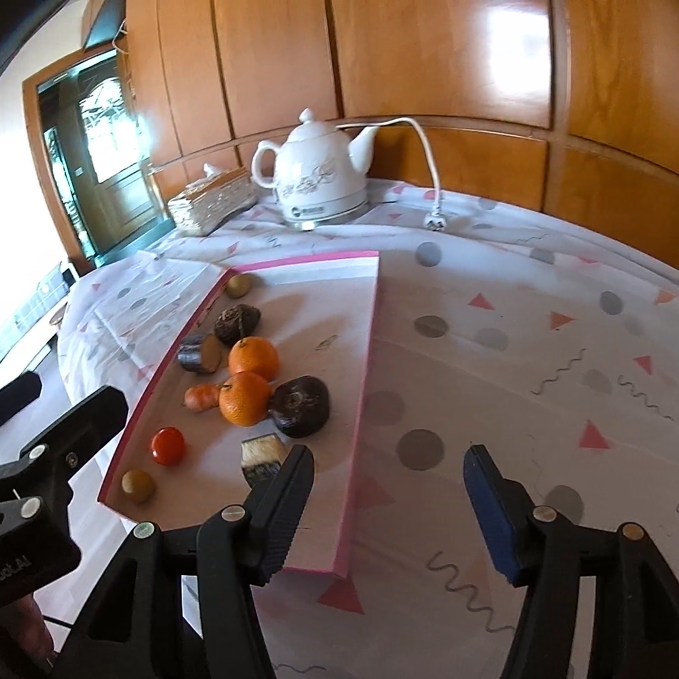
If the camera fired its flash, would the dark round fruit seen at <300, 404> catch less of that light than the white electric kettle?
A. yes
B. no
B

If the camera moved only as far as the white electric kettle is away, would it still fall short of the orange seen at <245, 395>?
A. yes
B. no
B

